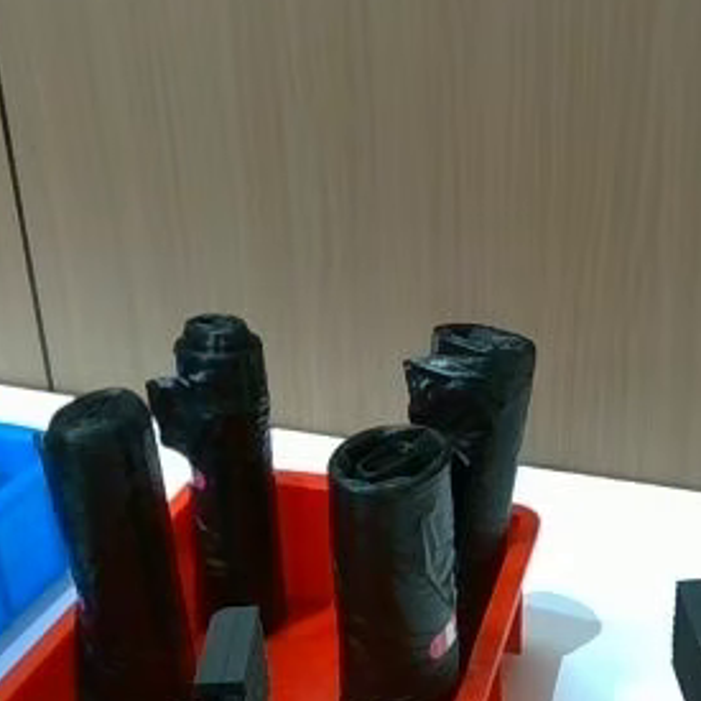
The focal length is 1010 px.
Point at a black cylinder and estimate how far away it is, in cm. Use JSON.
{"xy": [391, 472], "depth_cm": 33.8}
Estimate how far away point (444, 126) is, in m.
0.60
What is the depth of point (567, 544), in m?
0.58
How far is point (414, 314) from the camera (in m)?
0.65
